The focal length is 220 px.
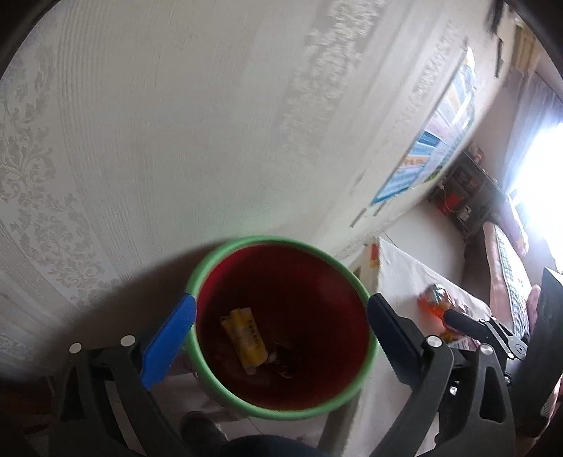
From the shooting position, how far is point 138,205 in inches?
6.13

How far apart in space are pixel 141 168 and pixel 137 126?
3.7 cm

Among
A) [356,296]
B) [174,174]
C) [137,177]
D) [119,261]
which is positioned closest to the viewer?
[137,177]

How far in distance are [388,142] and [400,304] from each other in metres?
0.31

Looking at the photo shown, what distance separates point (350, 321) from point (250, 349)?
19.9cm

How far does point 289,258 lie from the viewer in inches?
12.76

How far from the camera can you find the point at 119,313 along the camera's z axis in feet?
0.80

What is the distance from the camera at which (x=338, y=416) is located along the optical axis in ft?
0.68

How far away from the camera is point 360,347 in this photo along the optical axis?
0.25m

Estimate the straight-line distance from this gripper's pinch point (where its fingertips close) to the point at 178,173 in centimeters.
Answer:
12.7

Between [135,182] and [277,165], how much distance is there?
14.9cm

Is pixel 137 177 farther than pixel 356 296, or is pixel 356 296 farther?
pixel 356 296

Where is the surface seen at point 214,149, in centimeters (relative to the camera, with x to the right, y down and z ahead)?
(-5.7, -7.4, 16.7)

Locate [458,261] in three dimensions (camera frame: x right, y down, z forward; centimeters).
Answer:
(155.7, 21.3, 142.5)

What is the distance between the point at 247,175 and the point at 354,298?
221mm

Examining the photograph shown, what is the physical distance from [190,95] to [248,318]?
38.3 centimetres

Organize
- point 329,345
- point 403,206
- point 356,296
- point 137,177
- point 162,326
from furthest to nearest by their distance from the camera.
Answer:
point 403,206 → point 329,345 → point 356,296 → point 137,177 → point 162,326

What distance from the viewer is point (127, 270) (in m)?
0.20

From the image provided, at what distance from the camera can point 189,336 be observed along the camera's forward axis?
180 millimetres

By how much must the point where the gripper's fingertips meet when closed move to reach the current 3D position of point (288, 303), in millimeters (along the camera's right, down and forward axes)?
(13, 93, 270)

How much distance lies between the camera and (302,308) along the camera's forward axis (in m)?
0.39

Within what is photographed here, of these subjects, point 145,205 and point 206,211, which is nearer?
point 145,205

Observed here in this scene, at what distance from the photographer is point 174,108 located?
115mm

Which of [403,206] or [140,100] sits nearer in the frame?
[140,100]

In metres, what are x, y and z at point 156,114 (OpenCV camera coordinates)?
(-0.084, -0.083, 0.110)

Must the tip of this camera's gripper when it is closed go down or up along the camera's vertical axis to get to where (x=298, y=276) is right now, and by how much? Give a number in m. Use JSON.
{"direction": "down", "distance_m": 0.029}

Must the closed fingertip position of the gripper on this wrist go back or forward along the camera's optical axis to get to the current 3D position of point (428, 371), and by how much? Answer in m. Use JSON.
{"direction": "back", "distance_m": 0.083}
